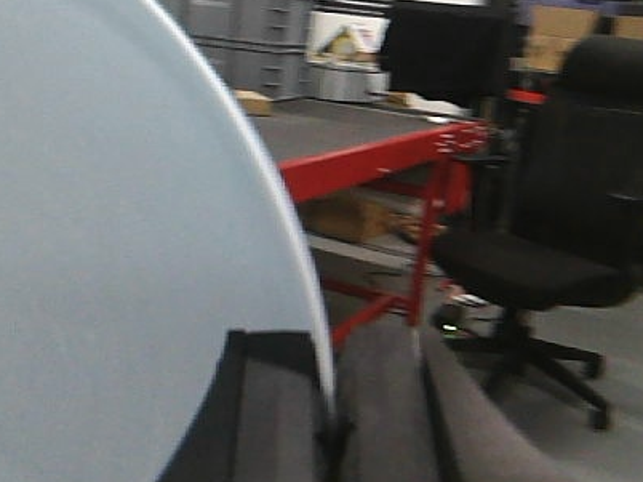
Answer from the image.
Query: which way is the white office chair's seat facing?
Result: The chair is black, not white; its seat faces left, toward the bench.
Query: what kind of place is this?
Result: It looks like a workshop or lab with a workbench, storage bins and an office chair on a grey floor.
Query: What's farther from the viewpoint: the plate located at column 23, row 257 or the surface at column 517, row 457?
Result: The plate located at column 23, row 257
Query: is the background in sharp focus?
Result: No, it's soft and blurry.
